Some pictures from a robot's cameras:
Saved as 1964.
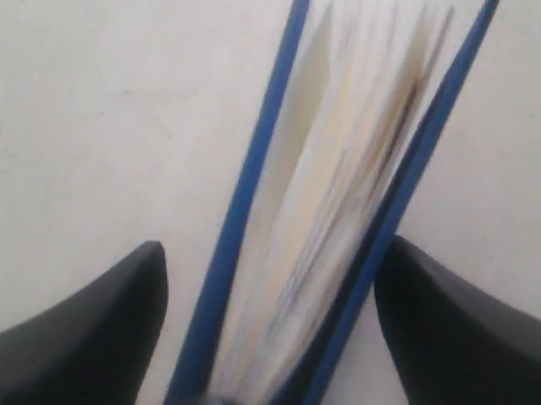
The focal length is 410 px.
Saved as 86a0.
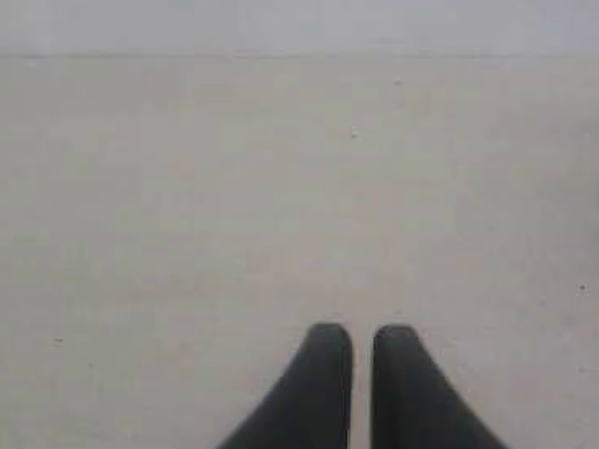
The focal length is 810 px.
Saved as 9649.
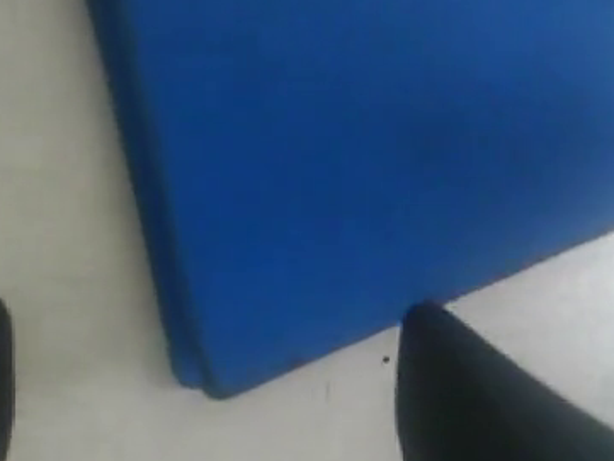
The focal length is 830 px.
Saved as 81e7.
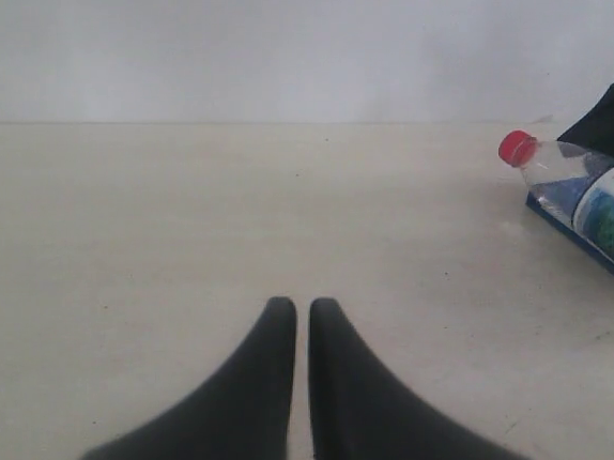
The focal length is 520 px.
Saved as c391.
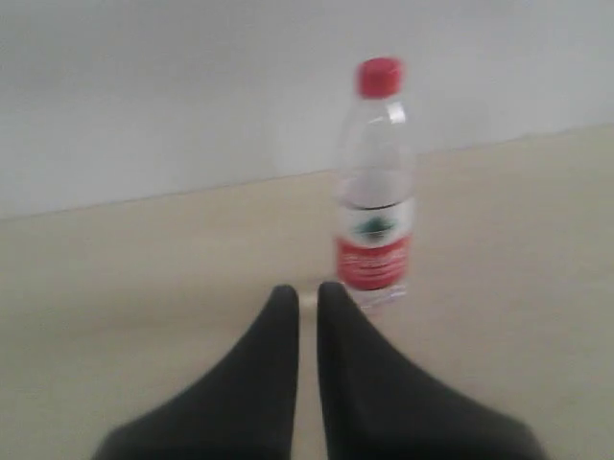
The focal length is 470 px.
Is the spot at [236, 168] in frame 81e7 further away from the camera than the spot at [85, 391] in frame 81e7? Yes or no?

yes

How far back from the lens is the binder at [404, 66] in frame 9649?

approximately 20.2 cm

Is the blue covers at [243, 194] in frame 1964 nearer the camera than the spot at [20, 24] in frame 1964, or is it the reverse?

the blue covers at [243, 194] in frame 1964

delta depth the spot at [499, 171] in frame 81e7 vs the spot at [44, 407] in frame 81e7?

approximately 26.4 cm

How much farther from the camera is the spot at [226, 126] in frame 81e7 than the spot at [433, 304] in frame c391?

22.1 cm

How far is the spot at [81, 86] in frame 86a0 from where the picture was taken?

approximately 64.5 cm

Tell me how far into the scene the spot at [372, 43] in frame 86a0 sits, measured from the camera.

approximately 67.6 cm

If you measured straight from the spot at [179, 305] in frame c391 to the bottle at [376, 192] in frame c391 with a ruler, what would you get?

approximately 24.1 cm

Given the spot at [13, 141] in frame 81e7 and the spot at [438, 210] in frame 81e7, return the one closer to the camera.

the spot at [438, 210] in frame 81e7

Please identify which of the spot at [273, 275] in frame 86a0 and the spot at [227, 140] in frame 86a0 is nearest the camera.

the spot at [273, 275] in frame 86a0

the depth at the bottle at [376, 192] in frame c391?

approximately 36.9 cm

